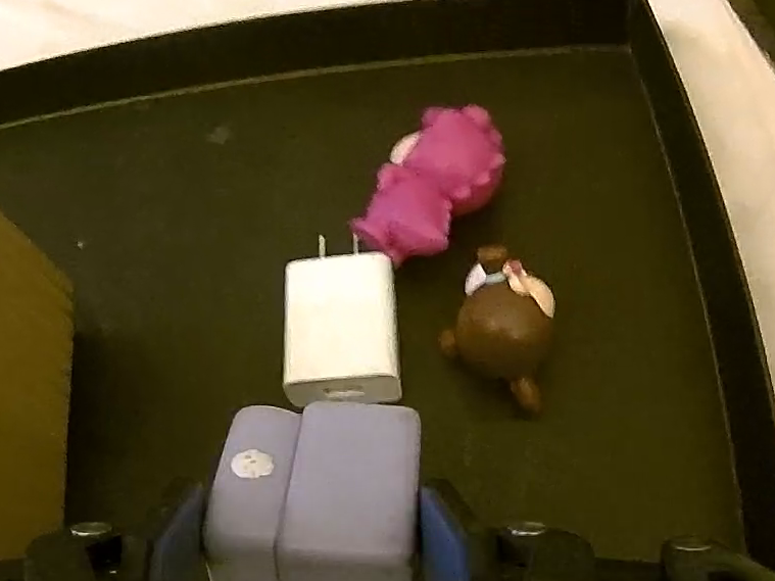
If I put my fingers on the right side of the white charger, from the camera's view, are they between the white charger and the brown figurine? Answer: Yes
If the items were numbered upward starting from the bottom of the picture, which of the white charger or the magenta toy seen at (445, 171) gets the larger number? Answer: The magenta toy
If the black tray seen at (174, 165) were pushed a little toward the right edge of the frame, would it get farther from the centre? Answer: No
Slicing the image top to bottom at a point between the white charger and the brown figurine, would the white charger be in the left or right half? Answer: Left
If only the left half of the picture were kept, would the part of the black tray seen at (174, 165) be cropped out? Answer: No
